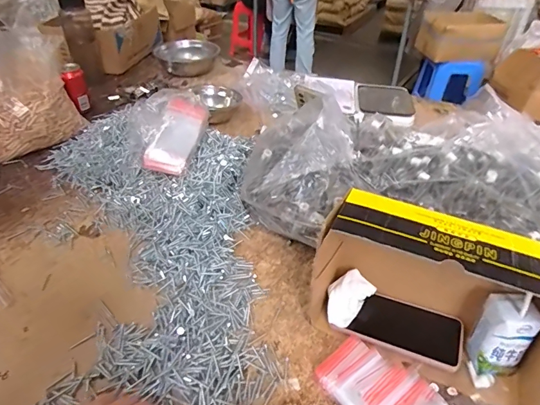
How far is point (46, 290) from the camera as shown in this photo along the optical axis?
58.2 cm

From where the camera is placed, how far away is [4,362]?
49.4 cm

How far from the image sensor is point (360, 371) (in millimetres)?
487

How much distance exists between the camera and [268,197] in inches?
23.90

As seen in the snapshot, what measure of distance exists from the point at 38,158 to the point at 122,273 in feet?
1.36

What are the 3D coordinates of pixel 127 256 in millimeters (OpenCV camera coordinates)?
(-227, 85, 630)

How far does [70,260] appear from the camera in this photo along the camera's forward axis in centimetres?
62.9

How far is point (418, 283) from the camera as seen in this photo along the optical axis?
0.55 m

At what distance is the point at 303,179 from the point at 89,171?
17.50 inches

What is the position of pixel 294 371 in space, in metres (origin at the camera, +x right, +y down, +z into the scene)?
(0.030, 0.213, 0.508)

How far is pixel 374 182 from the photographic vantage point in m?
0.61

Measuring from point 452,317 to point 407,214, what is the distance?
18.0cm

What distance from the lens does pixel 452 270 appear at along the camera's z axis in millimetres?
517

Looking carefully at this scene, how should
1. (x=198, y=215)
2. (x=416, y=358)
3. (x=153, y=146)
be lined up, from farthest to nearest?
(x=153, y=146), (x=198, y=215), (x=416, y=358)

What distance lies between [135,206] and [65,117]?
13.12 inches

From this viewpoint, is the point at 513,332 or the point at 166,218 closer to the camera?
the point at 513,332

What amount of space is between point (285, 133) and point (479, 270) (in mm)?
413

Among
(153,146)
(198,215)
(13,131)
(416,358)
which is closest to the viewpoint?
(416,358)

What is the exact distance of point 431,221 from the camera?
0.46 meters

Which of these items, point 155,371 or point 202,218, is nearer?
point 155,371

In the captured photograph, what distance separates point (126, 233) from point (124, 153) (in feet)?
0.61

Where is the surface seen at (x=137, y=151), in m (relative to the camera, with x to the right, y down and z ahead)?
(-0.259, -0.100, 0.767)

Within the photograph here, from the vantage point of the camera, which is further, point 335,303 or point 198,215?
point 198,215
